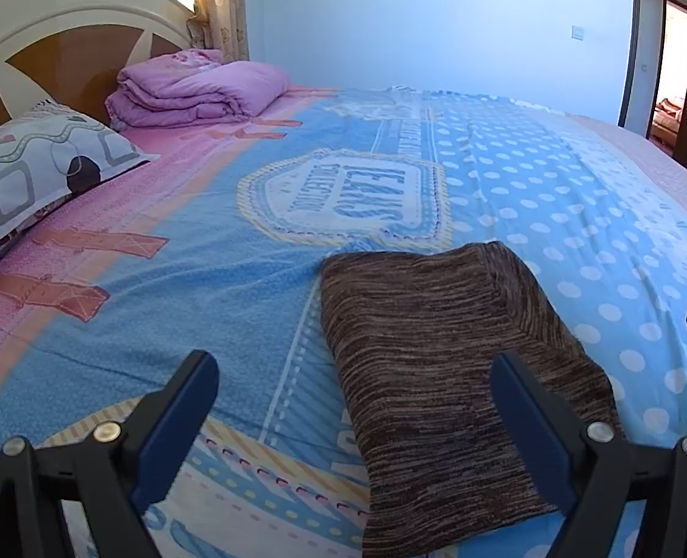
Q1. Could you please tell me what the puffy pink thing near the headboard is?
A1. A folded quilt

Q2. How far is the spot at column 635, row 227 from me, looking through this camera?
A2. Close to 477 mm.

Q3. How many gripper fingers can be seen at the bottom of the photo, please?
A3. Two

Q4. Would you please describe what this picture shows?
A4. A brown piece of fabric lies on a bed with a blue patterned sheet, between two dark gripper fingers, with bedding near the headboard.

